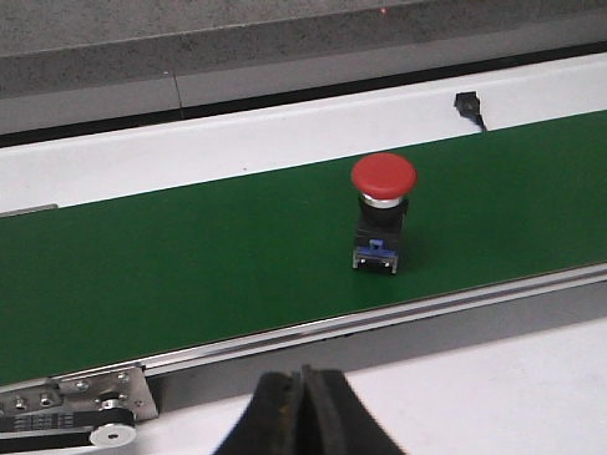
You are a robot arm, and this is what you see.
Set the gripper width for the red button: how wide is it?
Around 3.7 centimeters
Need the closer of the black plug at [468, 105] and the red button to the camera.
The red button
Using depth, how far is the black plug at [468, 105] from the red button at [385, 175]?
Around 31.5 centimeters
